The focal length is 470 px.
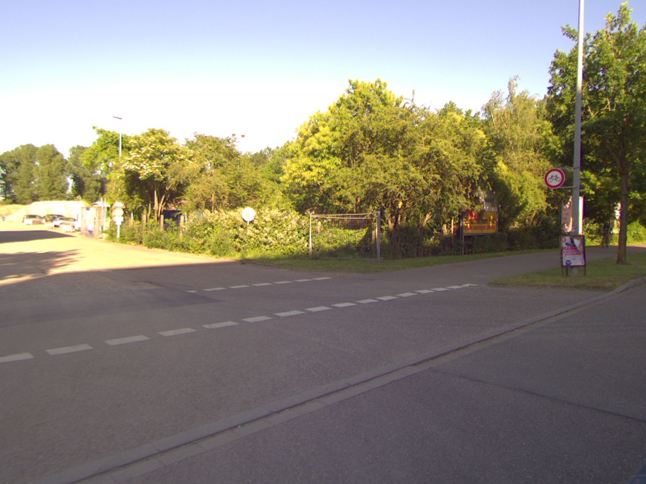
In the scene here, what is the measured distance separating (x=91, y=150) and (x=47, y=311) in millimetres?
31464

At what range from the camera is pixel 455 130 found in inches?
891

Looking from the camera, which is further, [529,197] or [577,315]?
[529,197]

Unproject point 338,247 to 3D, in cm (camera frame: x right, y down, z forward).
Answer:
(66, 24, 2097)

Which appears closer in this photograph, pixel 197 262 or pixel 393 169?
pixel 197 262

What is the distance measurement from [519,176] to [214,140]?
19.1m

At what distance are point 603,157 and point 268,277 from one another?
1513 centimetres

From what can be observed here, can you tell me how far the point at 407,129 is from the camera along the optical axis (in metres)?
22.3

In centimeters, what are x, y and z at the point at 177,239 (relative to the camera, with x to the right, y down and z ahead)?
(-715, -11, 2248)

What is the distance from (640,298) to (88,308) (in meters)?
11.0

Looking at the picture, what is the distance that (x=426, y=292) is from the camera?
34.1 feet

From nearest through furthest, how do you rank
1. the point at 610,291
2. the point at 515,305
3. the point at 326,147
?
the point at 515,305 → the point at 610,291 → the point at 326,147

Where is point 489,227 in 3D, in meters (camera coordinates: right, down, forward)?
(9.77, -0.85, 28.42)

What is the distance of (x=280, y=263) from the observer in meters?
16.2

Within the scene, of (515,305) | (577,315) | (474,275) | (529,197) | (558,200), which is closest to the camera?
(577,315)

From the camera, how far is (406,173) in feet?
63.4

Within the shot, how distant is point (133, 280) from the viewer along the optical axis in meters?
11.6

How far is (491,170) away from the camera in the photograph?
2324cm

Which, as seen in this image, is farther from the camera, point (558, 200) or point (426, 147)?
point (558, 200)

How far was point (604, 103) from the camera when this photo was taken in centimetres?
1831

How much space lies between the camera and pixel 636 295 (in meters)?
10.9

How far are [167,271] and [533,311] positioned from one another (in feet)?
31.6

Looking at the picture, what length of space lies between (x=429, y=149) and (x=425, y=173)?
99 cm
